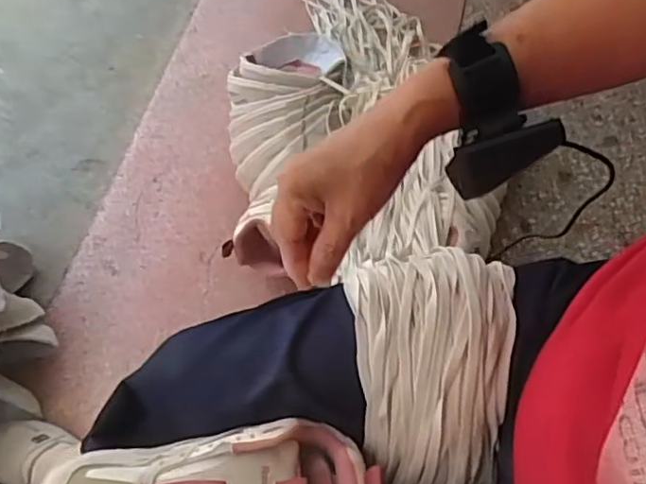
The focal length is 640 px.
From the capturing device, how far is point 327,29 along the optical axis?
1.213 metres

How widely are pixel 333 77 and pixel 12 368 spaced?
2.209ft

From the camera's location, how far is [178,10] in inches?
53.75

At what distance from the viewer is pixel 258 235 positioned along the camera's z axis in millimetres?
889

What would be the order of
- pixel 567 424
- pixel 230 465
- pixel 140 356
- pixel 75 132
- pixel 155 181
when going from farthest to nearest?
pixel 75 132, pixel 155 181, pixel 140 356, pixel 230 465, pixel 567 424

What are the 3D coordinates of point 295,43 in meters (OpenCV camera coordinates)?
(-0.049, -0.361, 1.149)

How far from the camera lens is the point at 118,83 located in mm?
1245

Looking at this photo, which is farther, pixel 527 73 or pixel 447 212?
pixel 447 212

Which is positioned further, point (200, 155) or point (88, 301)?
point (200, 155)

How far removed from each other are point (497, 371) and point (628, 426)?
0.618 ft

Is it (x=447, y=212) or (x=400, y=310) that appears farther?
(x=447, y=212)

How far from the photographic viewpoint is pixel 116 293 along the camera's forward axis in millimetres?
971

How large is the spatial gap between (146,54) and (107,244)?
1.493 ft

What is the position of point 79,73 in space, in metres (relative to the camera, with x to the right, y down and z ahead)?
(-0.483, -0.336, 1.268)

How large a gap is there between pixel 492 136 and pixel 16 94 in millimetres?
1171

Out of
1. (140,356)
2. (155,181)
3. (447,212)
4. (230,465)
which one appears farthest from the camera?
(155,181)

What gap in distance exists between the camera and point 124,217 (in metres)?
1.058

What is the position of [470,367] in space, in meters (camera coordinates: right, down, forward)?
(0.103, 0.087, 0.443)

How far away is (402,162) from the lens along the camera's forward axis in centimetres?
36.8

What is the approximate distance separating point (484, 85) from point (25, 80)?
3.877 feet

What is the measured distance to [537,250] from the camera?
3.279 ft

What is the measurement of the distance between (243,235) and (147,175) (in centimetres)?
30.6

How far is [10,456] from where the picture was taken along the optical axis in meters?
0.827
